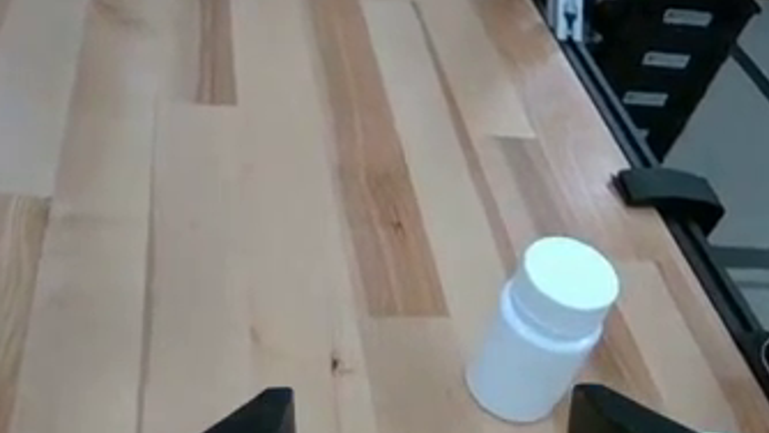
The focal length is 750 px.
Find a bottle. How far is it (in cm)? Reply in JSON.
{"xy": [560, 293], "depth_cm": 25.8}
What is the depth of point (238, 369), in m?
0.298
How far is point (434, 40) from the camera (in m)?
0.506
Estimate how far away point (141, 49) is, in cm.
43.6
